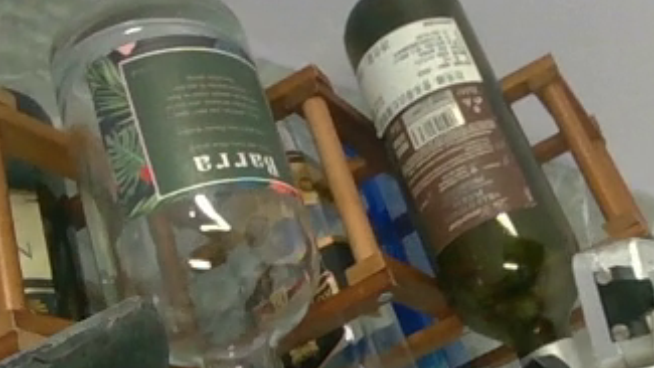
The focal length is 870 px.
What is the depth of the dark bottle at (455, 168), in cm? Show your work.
Actual size: about 6.7 cm
Endpoints: (407, 190), (525, 138)
Size in pixels = sqrt((525 - 407)^2 + (190 - 138)^2) = 129 px
Distance from the camera = focal length * actual size / size in pixels = 870 * 6.7 / 129 = 45.2 cm
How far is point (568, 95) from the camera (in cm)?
54.1
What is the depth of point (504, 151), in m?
0.443
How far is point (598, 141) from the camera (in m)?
0.599
